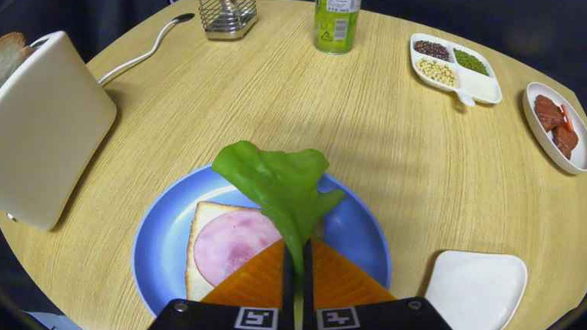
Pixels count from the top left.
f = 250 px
- Which sits further from the lens, the spot at pixel 164,22 or the spot at pixel 353,187?
= spot at pixel 164,22
- ok so the spot at pixel 214,21 and the spot at pixel 230,231, which one is further away from the camera in this shot
= spot at pixel 214,21
- How much distance separates the camera from the spot at pixel 438,224 in meters? A rough figure will do.
= 0.21
- I want to know how far the spot at pixel 393,44 is from the camera. Use meters. A rough figure will do.
= 0.36
- Would the spot at pixel 107,171 be more than 0.41 meters from the camera in this shot? Answer yes or no.
= no
- How far apart, point to point, are the spot at pixel 438,224 and the spot at pixel 393,44 in meters? A rough figure will do.
= 0.34
